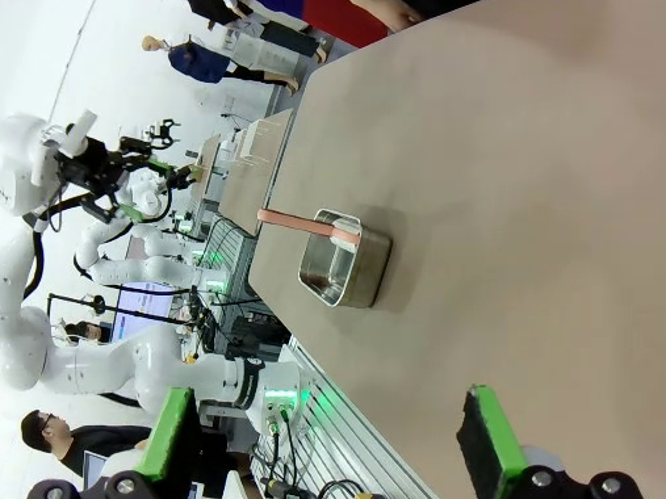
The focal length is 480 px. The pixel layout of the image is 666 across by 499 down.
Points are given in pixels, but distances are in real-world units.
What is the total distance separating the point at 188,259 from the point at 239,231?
2.839 ft

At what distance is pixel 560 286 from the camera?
1.256 ft

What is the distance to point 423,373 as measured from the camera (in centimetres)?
52.2

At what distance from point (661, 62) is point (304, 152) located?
0.855 metres

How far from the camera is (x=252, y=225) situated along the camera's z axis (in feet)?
7.085

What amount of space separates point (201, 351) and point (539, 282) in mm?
2127

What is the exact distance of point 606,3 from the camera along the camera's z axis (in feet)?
1.270

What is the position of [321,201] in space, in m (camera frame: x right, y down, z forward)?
(-0.023, -0.093, 0.924)

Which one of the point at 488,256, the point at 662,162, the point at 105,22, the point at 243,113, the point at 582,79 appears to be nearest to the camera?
the point at 662,162

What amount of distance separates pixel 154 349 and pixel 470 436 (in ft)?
3.250

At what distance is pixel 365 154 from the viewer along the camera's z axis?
80.2cm

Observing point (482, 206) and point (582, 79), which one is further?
point (482, 206)

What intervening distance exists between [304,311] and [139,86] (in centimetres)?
424.1

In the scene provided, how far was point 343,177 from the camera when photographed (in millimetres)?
857

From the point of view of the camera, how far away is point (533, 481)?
8.9cm

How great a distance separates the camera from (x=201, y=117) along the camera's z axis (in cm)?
466.9

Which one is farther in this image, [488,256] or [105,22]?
[105,22]

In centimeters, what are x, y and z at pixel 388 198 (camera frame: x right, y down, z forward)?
(8.1, -7.5, 69.6)

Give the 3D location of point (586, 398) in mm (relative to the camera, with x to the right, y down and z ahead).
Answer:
(201, 116, 328)

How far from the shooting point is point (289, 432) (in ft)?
3.415

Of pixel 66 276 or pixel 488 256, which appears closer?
pixel 488 256

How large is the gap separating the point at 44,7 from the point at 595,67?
503.1 cm

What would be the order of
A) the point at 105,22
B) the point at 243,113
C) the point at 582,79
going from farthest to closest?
the point at 243,113 > the point at 105,22 > the point at 582,79
